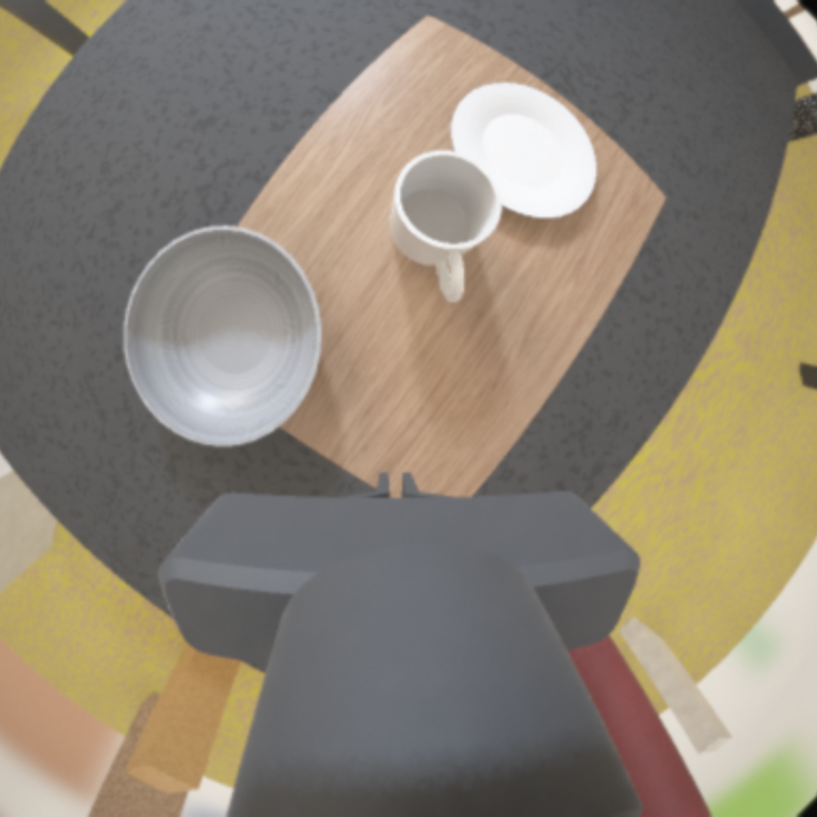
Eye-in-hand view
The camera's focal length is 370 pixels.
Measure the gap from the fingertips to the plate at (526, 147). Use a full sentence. The plate at (526, 147) sits 342 mm from the gripper's fingertips.
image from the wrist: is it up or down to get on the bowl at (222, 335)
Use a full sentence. As shown by the wrist cam, the gripper reaches the bowl at (222, 335) in aim by moving up.
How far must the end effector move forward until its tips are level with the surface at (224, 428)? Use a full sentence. Only counting the approach direction, the surface at (224, 428) is forward of the fingertip plane by 129 mm.
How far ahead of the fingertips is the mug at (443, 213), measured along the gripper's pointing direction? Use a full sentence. The forward offset of the mug at (443, 213) from the gripper's fingertips along the tool axis is 159 mm.
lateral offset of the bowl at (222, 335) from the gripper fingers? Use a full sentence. The TCP must translate sideways to align with the bowl at (222, 335), by 156 mm left.
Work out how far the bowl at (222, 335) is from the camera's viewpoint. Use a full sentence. The camera's distance to the bowl at (222, 335) comes out to 322 mm.
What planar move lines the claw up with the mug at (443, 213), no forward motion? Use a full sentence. For the TCP to aim directly at the mug at (443, 213), the required in-plane correction is 52 mm right and 185 mm up.
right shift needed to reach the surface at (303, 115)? no
